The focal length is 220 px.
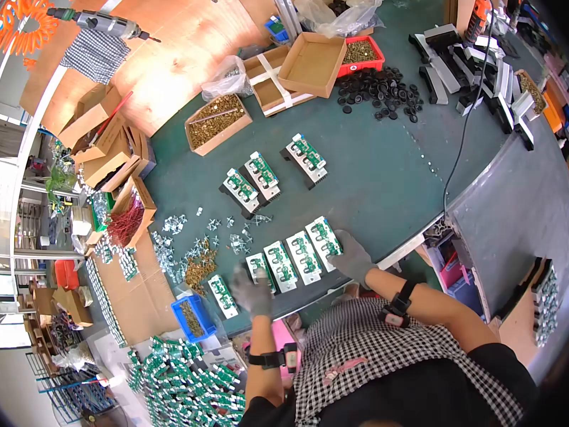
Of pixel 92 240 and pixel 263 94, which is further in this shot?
pixel 92 240

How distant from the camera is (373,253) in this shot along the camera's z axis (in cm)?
51.6

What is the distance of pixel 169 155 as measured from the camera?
726 millimetres

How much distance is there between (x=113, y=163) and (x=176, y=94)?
0.363 meters

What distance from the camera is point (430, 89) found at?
1.548 feet

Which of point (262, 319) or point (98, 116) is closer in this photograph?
point (262, 319)

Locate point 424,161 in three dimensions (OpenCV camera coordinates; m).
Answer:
(0.373, -0.130, 0.480)

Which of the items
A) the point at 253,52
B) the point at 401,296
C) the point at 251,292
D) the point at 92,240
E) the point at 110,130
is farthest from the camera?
the point at 92,240

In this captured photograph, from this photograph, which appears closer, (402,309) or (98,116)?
(402,309)

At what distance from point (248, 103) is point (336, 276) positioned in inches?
22.77

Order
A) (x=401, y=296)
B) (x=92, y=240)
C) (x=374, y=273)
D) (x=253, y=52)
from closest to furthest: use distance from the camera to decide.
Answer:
1. (x=401, y=296)
2. (x=374, y=273)
3. (x=253, y=52)
4. (x=92, y=240)

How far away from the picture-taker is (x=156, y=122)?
755 millimetres

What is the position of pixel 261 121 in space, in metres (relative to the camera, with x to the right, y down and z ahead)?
(-0.066, -0.278, 0.625)

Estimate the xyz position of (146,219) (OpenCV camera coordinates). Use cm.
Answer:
(-46.0, 2.5, 62.8)

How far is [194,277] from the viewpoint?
2.079 ft

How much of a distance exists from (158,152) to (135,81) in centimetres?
31.9

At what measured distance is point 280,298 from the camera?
21.02 inches

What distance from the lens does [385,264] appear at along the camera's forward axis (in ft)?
1.752

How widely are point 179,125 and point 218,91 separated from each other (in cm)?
26.4

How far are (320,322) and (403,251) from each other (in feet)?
1.051

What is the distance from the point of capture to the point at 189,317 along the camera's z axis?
0.607 m

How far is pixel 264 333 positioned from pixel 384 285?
0.849 ft

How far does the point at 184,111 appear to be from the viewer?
0.737 meters
